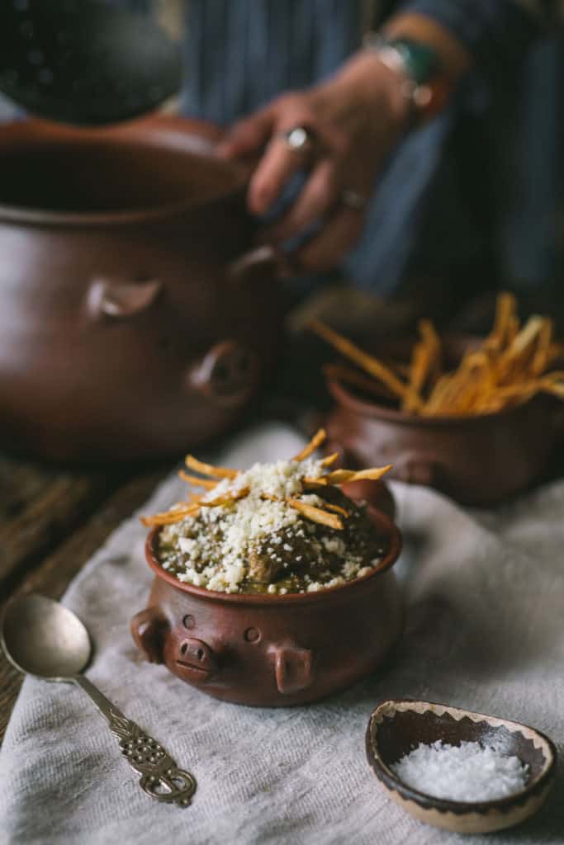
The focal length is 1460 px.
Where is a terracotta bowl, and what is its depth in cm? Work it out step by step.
Position in the image: (273, 632)
Edges: (136, 642), (402, 622)
Apparent span = √((402 - 136)² + (642 - 622)²) = 267 px
True span ≈ 12.5 cm
Distance = focal length · true span / apparent span = 1460 · 12.5 / 267 = 68.4 cm
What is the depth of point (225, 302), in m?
0.902
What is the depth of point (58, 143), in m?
0.991
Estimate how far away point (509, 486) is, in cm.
87.4
